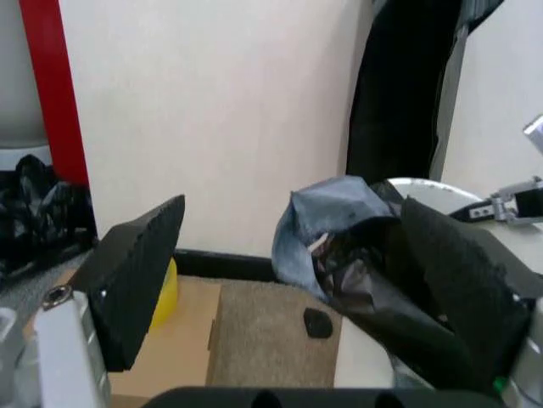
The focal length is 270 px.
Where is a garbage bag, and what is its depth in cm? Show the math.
Position in the image: (46, 212)
Edge pixels: (47, 167), (47, 265)
Size in the image = 265 − 167 = 98 px
Physical size ≈ 22.1 cm
Distance = focal length × physical size / size in the image = 270 × 22.1 / 98 = 60.9 cm
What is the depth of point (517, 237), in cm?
35.9
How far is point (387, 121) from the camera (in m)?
0.45
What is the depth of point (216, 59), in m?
0.47
